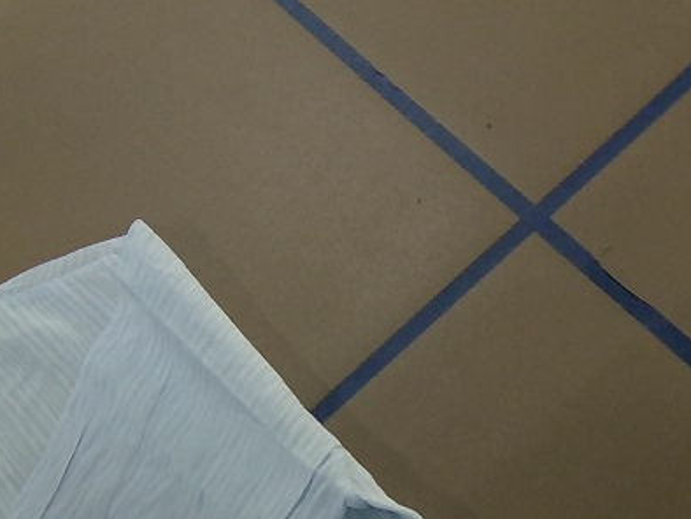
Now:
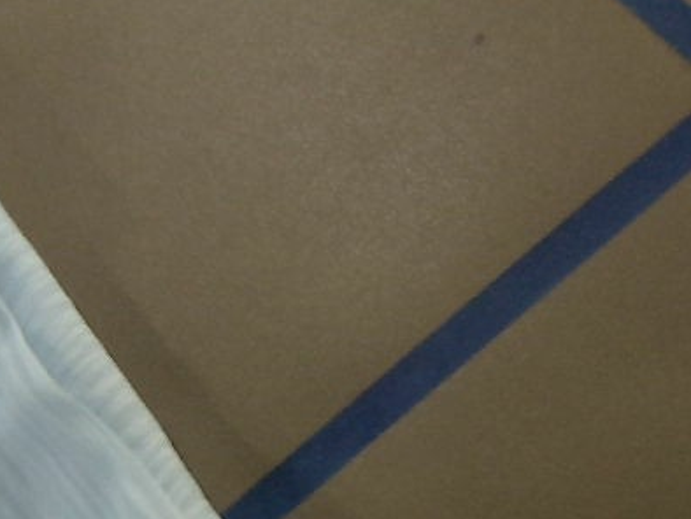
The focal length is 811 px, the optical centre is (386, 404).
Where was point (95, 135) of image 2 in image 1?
[246, 250]
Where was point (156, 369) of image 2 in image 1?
[278, 351]
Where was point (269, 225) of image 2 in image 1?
[327, 286]
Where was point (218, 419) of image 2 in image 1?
[306, 371]
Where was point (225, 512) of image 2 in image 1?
[310, 410]
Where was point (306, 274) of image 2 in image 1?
[344, 306]
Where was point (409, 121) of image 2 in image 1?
[388, 238]
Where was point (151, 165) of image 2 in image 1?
[272, 263]
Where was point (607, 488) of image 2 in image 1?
[474, 387]
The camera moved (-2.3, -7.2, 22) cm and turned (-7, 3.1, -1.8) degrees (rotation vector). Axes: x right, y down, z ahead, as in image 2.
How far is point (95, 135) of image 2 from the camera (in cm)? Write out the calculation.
Same point in image 1: (246, 250)
Lens distortion: small
Corrected for the turn = (246, 250) rotated by (7, -3.1, 1.8) degrees = (202, 137)
Disparity in x = 202 - 95 = 107 px
Pixels from centre = 202 - 386 = -184 px
Depth = (focal length * move right - pixels from centre * move ahead) / disparity = (811 * (-2.3) - (-184) * 22) / 107 = (-1865.3 - (-4048)) / 107 = 2182.7 / 107 = 20.4 cm
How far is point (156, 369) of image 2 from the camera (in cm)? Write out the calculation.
Same point in image 1: (278, 351)
Lens distortion: small
Corrected for the turn = (278, 351) rotated by (7, -3.1, 1.8) degrees = (234, 245)
Disparity in y = 245 - 369 = -124 px
Pixels from centre = 245 - 404 = -159 px
Depth = (focal length * move down - pixels from centre * move ahead) / disparity = (811 * (-7.2) - (-159) * 22) / (-124) = (-5839.2 - (-3498)) / (-124) = -2341.2 / (-124) = 18.9 cm
